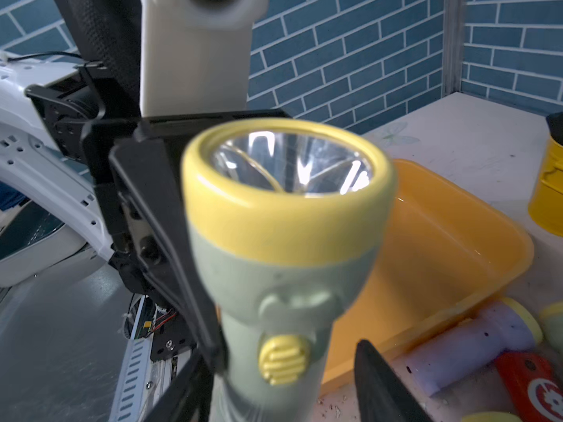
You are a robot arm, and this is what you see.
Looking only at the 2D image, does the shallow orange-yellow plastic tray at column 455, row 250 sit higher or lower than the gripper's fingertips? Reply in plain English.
The shallow orange-yellow plastic tray at column 455, row 250 is higher in the 2D image.
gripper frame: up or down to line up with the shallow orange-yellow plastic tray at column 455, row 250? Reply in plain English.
Go down.
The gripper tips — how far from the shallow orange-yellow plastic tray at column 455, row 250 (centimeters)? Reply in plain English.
37.0 centimetres from the fingertips.
